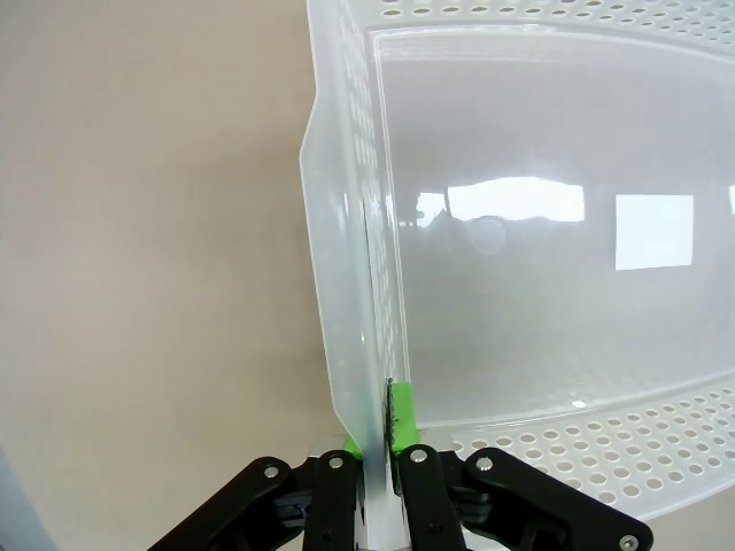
pixel 518,176 distance to camera:
16.2 cm
pixel 182,377 z-depth:
20.7 cm
est. distance pixel 558,358 to pixel 518,176:
8.6 cm
